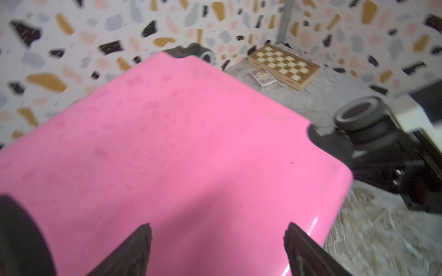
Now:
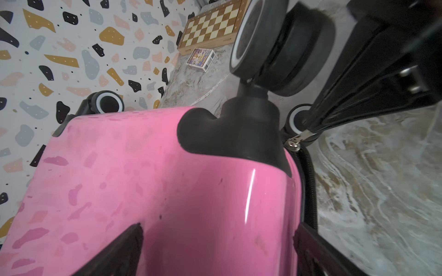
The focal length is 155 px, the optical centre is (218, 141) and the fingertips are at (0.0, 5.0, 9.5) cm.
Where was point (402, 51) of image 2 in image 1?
[404, 163]
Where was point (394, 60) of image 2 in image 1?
[398, 165]
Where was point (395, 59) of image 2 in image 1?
[399, 165]
